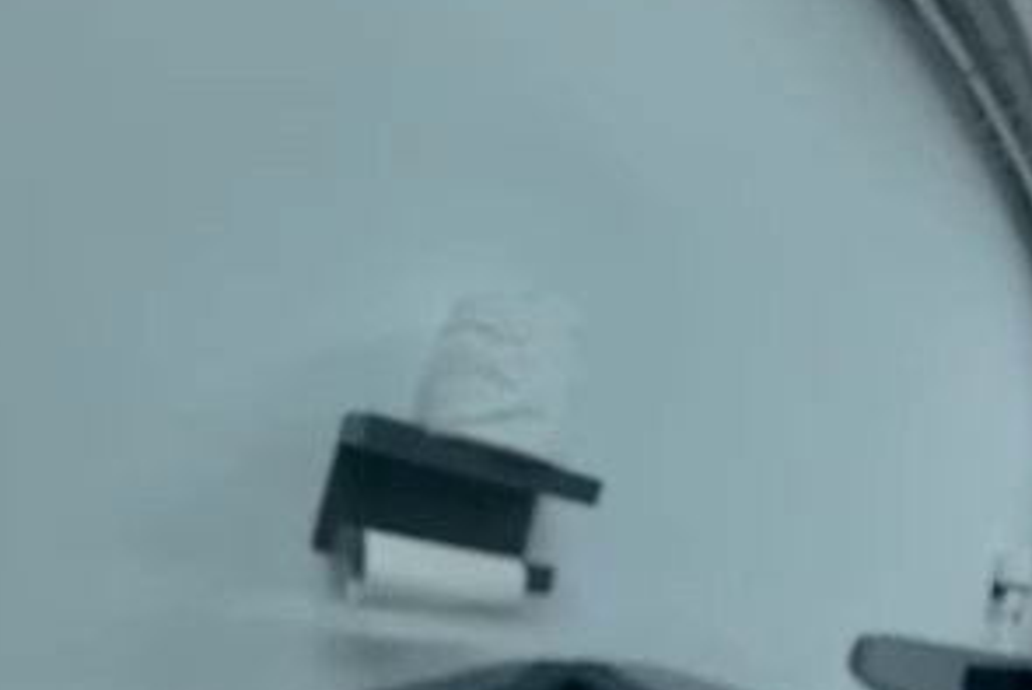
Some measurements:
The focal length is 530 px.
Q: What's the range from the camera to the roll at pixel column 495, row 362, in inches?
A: 12.9 inches.
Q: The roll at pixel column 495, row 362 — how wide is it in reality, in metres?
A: 0.092 metres.
